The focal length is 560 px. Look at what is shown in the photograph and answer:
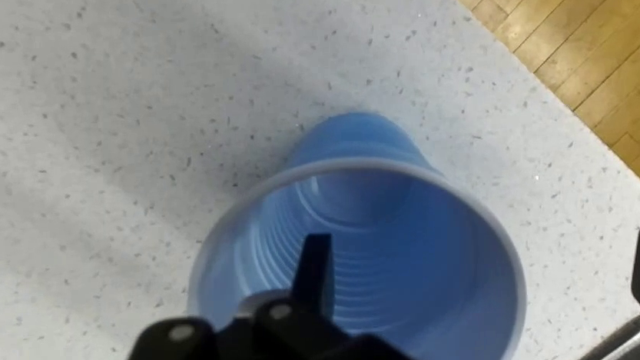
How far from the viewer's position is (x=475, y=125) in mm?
253

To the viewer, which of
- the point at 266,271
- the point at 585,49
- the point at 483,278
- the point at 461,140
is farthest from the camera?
the point at 585,49

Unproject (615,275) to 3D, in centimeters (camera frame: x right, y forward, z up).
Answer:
(15.1, 27.3, -4.9)

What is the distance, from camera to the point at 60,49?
0.839ft

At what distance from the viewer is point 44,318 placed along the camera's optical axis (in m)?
0.303

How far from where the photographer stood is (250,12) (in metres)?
0.244

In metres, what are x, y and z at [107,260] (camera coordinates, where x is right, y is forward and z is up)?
(-0.104, 0.289, -0.040)

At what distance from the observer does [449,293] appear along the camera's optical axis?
0.194 m

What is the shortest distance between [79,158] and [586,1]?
1032mm

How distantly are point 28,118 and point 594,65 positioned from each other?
3.498ft

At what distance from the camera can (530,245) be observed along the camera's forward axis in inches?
10.65

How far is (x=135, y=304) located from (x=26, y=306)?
5.5 centimetres

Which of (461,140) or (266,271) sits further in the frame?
(461,140)

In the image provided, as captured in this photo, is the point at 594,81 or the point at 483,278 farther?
the point at 594,81

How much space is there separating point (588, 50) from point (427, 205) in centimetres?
98.2

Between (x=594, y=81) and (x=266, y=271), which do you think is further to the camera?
(x=594, y=81)

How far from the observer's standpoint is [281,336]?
0.338ft

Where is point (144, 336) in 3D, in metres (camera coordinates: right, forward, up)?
(-0.033, 0.108, -0.029)

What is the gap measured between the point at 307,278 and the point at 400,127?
13.9 cm

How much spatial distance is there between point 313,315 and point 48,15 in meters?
0.205

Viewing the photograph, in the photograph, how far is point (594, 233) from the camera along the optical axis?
266mm

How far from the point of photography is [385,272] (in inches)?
9.25

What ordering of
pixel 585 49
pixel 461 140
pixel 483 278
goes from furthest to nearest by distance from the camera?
pixel 585 49
pixel 461 140
pixel 483 278
